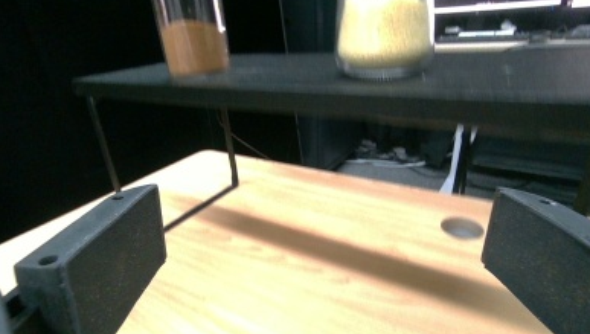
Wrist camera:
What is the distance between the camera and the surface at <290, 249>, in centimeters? 30.7 centimeters
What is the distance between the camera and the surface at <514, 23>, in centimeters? 160.9 centimeters
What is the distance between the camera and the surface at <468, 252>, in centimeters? 29.0 centimeters
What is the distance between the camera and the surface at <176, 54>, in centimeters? 28.5 centimeters
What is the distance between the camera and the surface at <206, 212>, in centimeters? 37.9 centimeters
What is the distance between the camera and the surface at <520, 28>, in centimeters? 160.5 centimeters
